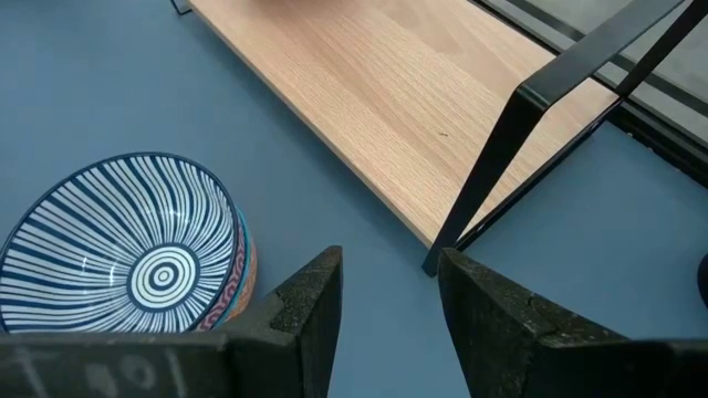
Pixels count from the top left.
**Question:** Identify whether the top bowl at <118, 258> is left or right of the gripper in the image. Return JSON.
**Answer:** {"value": "left"}

**Question:** How far is the top bowl at <118, 258> in front of your fingers, counting only the gripper's forward direction? Give it in mm. Roughly is fine. Return JSON.
**Answer:** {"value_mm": 102}

